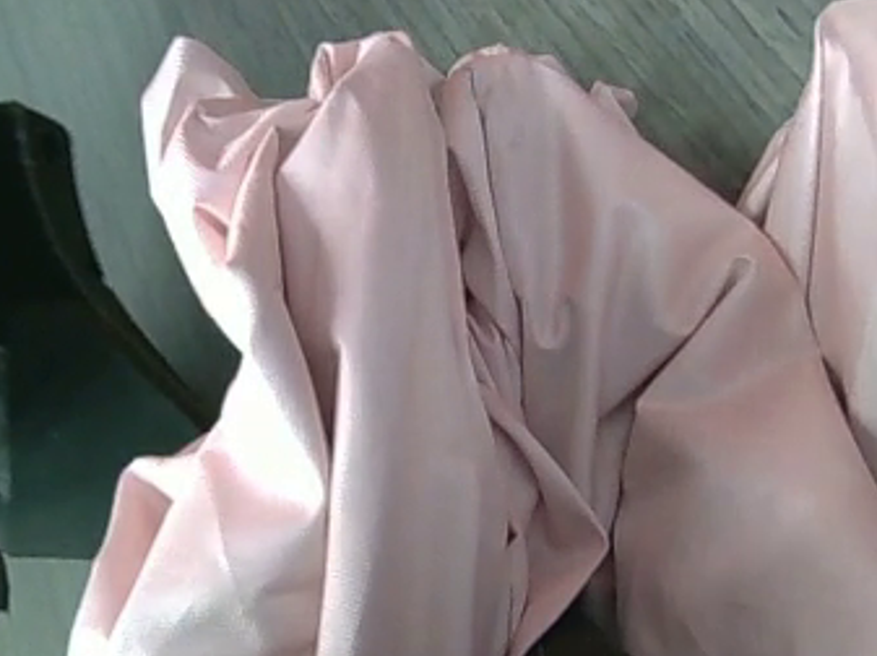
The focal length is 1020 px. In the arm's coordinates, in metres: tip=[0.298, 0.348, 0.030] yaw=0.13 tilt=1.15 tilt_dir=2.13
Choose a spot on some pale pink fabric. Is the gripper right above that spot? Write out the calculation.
Pale pink fabric: at (529, 352)
Going straight down, the gripper lands at: (516, 563)
Gap right in the image ≈ 0.037 m
Gap up in the image ≈ 0.023 m
Image right, in the arm's axes = (cos(yaw), sin(yaw)) = (cos(0.13), sin(0.13)) = (0.992, 0.130)
Image up, in the arm's axes = (-sin(yaw), cos(yaw)) = (-0.130, 0.992)
Move = gap right × image right + gap up × image up = 0.037 × (0.992, 0.130) + 0.023 × (-0.130, 0.992) = (0.034, 0.028) m
Goal = tip + move = (0.298, 0.348) + (0.034, 0.028) = (0.332, 0.376) m
Distance to move = √(0.034² + 0.028²) = 0.044 m
Lined up (within 0.02 m)? 0.044 ≥ 0.02, so no
